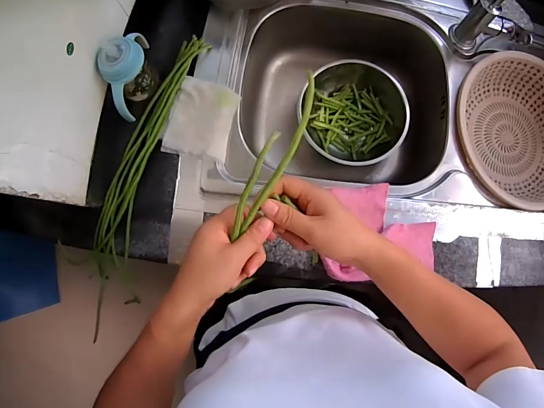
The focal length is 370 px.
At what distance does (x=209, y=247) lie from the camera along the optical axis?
13.35 inches

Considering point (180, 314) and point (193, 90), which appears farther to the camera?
point (193, 90)

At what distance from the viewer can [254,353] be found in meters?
0.297

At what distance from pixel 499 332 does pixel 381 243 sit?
0.160 meters

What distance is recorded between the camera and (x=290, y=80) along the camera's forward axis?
2.417 ft

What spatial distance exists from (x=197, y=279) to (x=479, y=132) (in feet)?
1.971

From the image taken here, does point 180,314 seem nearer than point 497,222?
Yes

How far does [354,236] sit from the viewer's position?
1.136 ft

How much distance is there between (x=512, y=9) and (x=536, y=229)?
17.22 inches

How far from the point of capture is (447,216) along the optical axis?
52.6 cm

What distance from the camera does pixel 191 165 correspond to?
536 mm

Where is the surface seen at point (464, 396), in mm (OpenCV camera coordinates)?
(134, 143, 213)

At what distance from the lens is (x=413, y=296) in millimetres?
344

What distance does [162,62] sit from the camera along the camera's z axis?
0.560 metres

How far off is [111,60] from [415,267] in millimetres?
454

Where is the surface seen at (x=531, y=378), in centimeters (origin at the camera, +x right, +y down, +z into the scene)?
(22.5, 16.2, 24.0)

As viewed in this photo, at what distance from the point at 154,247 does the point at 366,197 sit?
326 millimetres

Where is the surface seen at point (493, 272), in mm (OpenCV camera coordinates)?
(361, 118, 517)

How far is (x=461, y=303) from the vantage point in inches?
12.64

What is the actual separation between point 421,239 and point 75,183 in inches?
19.81
